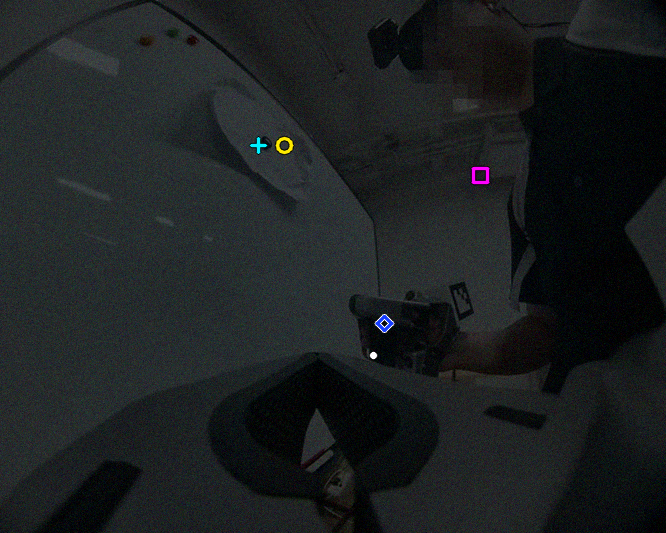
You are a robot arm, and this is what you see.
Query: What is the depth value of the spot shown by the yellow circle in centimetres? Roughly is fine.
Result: 40 centimeters or so.
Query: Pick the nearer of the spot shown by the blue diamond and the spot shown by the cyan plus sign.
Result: It looks like the spot shown by the blue diamond is nearer.
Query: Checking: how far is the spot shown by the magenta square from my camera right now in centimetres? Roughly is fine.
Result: Somewhere near 223 centimeters.
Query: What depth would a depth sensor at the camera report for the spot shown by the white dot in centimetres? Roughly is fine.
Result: The spot shown by the white dot sits about 25 centimeters away.
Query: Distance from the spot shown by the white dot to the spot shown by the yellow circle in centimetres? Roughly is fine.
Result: I'd say 48 centimeters.
